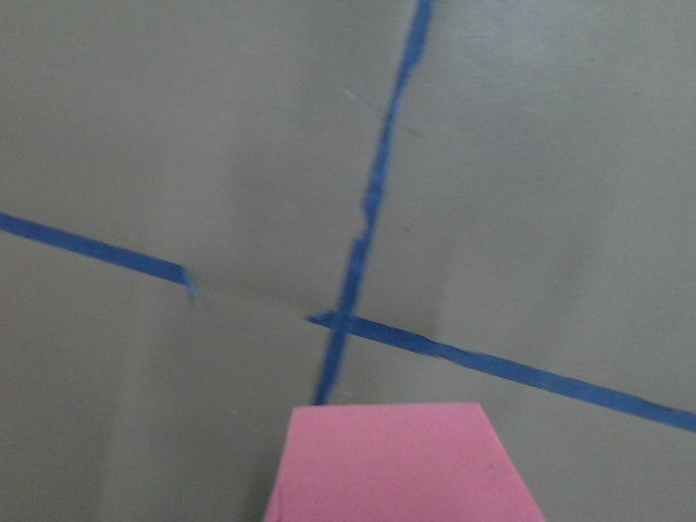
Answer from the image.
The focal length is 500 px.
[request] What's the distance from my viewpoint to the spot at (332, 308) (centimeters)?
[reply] 27.2
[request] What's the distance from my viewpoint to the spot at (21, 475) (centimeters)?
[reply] 28.6
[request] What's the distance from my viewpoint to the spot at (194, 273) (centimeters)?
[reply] 27.6
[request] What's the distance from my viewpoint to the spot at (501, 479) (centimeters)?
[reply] 17.9
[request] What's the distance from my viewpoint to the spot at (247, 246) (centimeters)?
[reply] 27.4
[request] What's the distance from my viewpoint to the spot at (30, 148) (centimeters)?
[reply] 28.0
